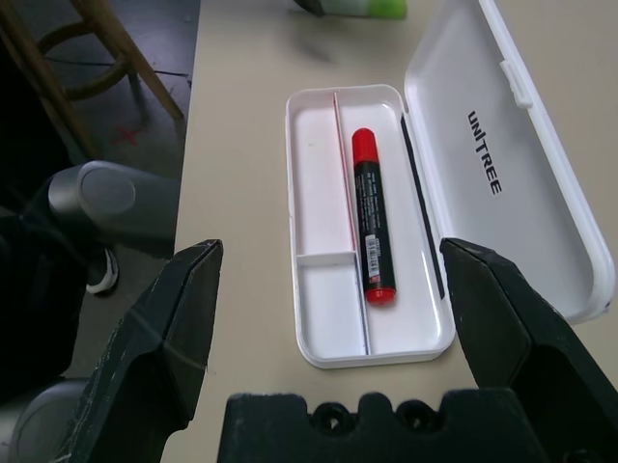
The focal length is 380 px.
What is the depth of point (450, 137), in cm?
23.2
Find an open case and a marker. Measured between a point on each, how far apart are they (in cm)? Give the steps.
Open case: at (425, 207), depth ≈ 24.5 cm
Marker: at (372, 227), depth ≈ 23.1 cm
Offset in the image plane ≈ 3.9 cm
Depth offset = 24.5 − 23.1 = 1.4 cm
Total distance = √(offset in the image plane² + depth offset²) = √(3.9² + 1.4²) = 4.1 cm
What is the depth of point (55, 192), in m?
0.388
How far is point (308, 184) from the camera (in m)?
0.263
